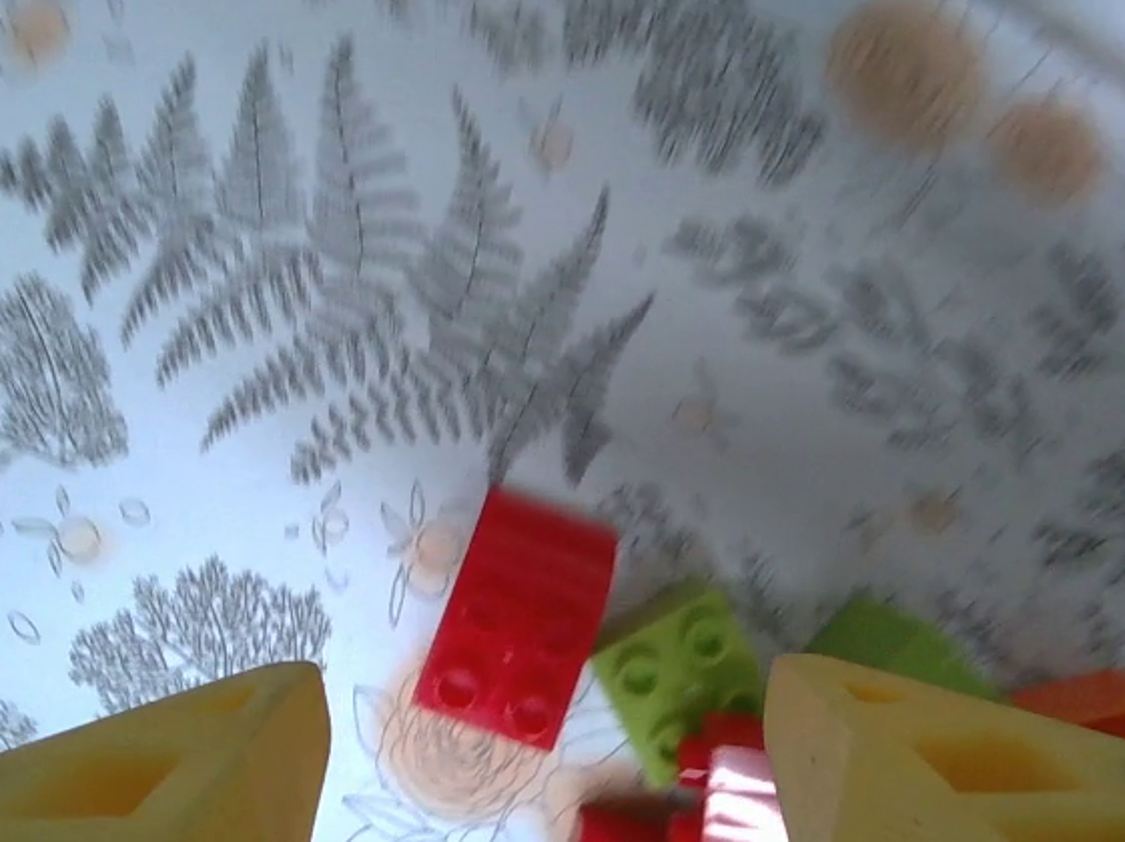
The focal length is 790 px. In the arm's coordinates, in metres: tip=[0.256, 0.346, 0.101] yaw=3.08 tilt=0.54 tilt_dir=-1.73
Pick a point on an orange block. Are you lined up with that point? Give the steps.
Orange block: at (1115, 702)
Where the gripper would land: (525, 598)
Error right in the picture ≈ 0.130 m
Error up in the picture ≈ -0.026 m
Picture right, in the arm's axes = (cos(yaw), sin(yaw)) = (cos(3.08), sin(3.08)) = (-0.998, 0.062)
Picture up, in the arm's axes = (-sin(yaw), cos(yaw)) = (-0.062, -0.998)
Move = error right × picture right + error up × picture up = 0.130 × (-0.998, 0.062) + (-0.026) × (-0.062, -0.998) = (-0.128, 0.034) m
Goal = tip + move = (0.256, 0.346) + (-0.128, 0.034) = (0.128, 0.380) m
Length of the move = √((-0.128)² + 0.034²) = 0.132 m
Lined up (within 0.02 m)? 0.132 ≥ 0.02, so no
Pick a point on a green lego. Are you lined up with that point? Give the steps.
Green lego: at (674, 662)
Where the gripper would land: (525, 598)
Error right in the picture ≈ 0.031 m
Error up in the picture ≈ -0.014 m
Picture right, in the arm's axes = (cos(yaw), sin(yaw)) = (cos(3.08), sin(3.08)) = (-0.998, 0.062)
Picture up, in the arm's axes = (-sin(yaw), cos(yaw)) = (-0.062, -0.998)
Move = error right × picture right + error up × picture up = 0.031 × (-0.998, 0.062) + (-0.014) × (-0.062, -0.998) = (-0.030, 0.016) m
Goal = tip + move = (0.256, 0.346) + (-0.030, 0.016) = (0.226, 0.362) m
Length of the move = √((-0.030)² + 0.016²) = 0.034 m
Lined up (within 0.02 m)? 0.034 ≥ 0.02, so no
